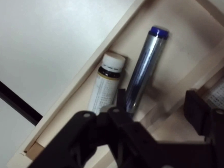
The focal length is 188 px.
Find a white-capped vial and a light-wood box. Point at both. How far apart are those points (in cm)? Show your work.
White-capped vial: at (105, 88), depth ≈ 18.9 cm
Light-wood box: at (101, 53), depth ≈ 17.8 cm
Difference in the image plane ≈ 3.4 cm
Depth difference = 18.9 - 17.8 = 1.1 cm
Straight-line distance = √(difference in the image plane² + depth difference²) = √(3.4² + 1.1²) = 3.6 cm
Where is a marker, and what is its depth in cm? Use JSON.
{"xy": [145, 66], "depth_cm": 18.0}
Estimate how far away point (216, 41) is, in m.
0.179
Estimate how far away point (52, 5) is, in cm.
19.4
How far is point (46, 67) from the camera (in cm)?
21.7
